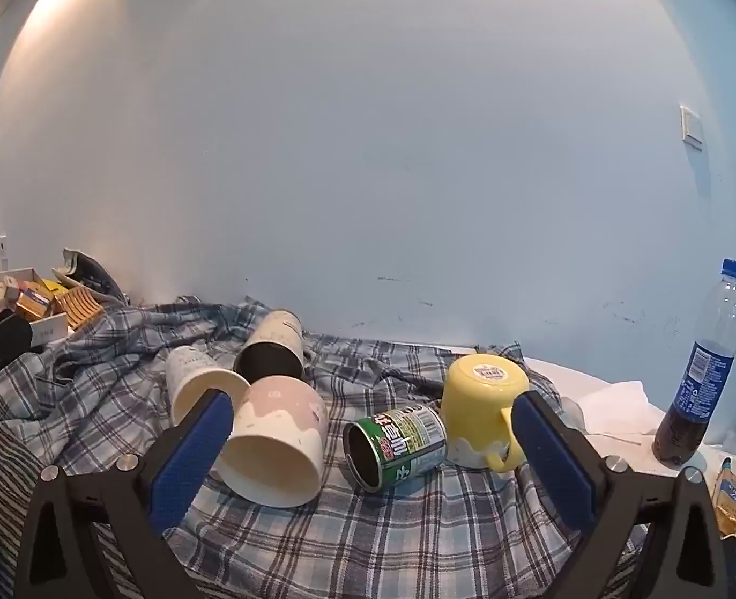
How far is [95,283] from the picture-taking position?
0.53 metres

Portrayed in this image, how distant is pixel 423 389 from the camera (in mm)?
403

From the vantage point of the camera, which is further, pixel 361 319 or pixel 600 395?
pixel 361 319

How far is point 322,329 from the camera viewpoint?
0.59 meters

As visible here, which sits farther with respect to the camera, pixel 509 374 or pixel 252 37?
pixel 252 37

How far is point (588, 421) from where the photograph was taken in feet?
1.11

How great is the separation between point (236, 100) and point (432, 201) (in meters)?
0.40

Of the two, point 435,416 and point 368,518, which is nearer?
point 368,518

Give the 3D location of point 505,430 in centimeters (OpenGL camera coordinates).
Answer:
(12.5, -11.9, -26.5)

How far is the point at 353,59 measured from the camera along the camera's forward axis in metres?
0.45

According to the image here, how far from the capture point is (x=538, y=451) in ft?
0.28

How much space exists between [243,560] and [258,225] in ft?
1.67

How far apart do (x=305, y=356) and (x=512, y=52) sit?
0.63 metres

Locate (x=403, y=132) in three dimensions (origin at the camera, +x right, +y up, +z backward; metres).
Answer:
(0.057, 0.273, -0.488)

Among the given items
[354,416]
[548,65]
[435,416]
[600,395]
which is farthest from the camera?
[548,65]

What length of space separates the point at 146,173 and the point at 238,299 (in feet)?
1.12

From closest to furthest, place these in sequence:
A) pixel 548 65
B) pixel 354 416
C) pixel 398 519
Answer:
pixel 398 519 → pixel 354 416 → pixel 548 65

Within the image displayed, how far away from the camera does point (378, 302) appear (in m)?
0.57

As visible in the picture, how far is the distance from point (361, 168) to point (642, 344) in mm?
699

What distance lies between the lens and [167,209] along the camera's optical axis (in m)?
0.55

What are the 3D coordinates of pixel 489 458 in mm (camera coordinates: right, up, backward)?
(113, -149, -269)

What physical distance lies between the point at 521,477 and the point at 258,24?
79.0 centimetres

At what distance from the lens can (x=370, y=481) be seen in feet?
0.81
